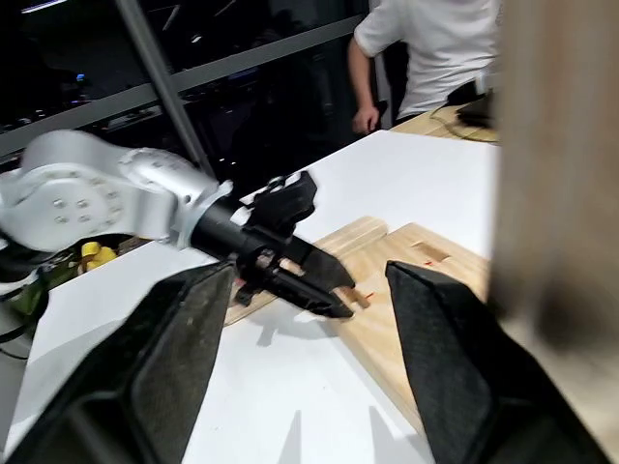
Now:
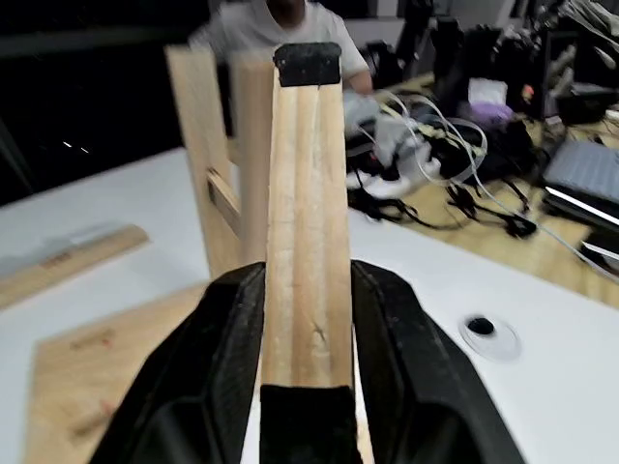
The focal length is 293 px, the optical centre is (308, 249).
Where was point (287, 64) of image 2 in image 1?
moved
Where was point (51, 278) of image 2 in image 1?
hidden
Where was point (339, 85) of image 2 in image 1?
moved
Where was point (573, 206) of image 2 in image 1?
out of view
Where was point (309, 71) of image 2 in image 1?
moved
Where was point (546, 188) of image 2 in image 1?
out of view
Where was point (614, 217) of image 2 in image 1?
out of view
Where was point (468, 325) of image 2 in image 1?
out of view
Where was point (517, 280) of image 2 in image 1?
out of view
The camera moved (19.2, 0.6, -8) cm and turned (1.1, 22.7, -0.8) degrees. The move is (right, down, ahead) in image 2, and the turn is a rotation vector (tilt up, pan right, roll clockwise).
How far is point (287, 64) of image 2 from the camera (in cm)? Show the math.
Match in image 1: it moved, so can't triangulate
Estimated depth: about 12.6 cm
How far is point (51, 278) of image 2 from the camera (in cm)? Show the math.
Match in image 1: hidden, so can't triangulate
Estimated depth: about 36.2 cm
